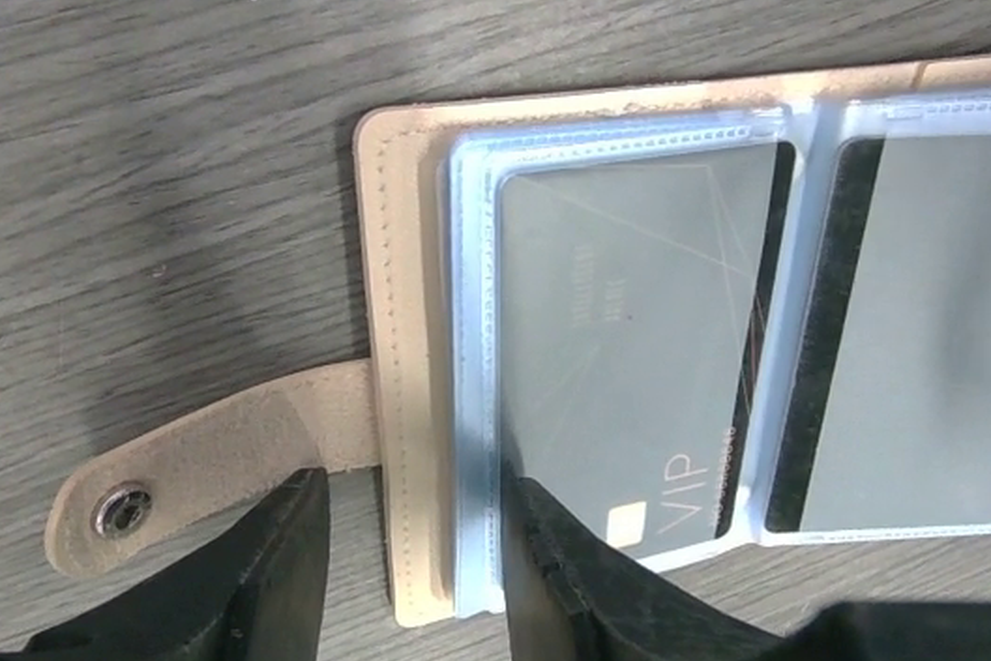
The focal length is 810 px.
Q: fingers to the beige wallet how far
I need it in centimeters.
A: 1.7 centimetres
